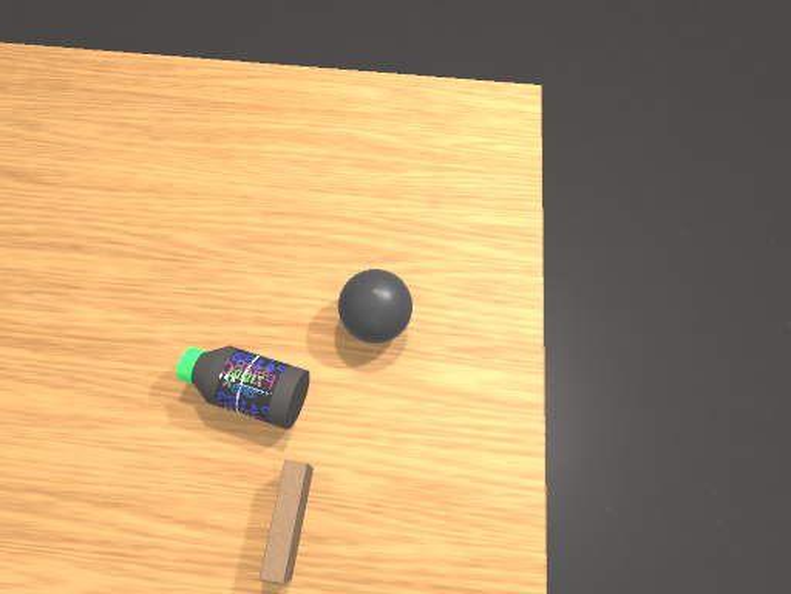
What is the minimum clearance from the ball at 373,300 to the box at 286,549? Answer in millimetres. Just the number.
111
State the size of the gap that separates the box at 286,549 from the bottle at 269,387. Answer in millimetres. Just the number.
26
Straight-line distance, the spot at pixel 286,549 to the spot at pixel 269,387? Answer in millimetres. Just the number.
121
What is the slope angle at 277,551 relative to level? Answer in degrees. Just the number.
0
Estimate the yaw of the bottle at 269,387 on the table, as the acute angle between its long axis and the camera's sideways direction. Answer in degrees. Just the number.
18
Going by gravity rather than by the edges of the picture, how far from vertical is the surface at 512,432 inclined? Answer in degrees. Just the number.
90
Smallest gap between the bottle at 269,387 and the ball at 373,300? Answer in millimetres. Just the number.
47
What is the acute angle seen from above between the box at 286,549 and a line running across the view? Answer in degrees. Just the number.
82
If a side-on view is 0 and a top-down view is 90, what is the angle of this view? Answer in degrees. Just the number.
67
